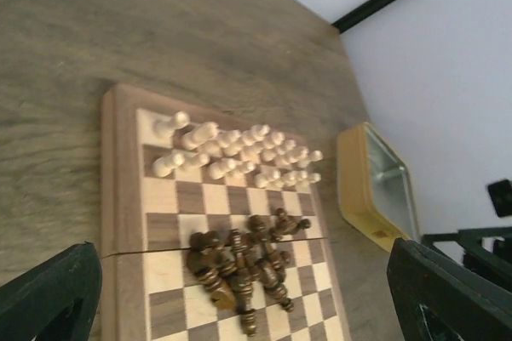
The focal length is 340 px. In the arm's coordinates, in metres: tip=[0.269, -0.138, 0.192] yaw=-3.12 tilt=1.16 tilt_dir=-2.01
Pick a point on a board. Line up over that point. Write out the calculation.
Board: at (152, 300)
Going straight down, the gripper lands at: (36, 302)
Gap right in the image ≈ 0.069 m
Gap up in the image ≈ 0.004 m
Image right, in the arm's axes = (cos(yaw), sin(yaw)) = (cos(-3.12), sin(-3.12)) = (-1.000, -0.022)
Image up, in the arm's axes = (-sin(yaw), cos(yaw)) = (0.022, -1.000)
Move = gap right × image right + gap up × image up = 0.069 × (-1.000, -0.022) + 0.004 × (0.022, -1.000) = (-0.069, -0.006) m
Target = tip + move = (0.269, -0.138) + (-0.069, -0.006) = (0.200, -0.144) m
Length of the move = √((-0.069)² + (-0.006)²) = 0.069 m
Already lined up (within 0.02 m)? 0.069 ≥ 0.02, so no
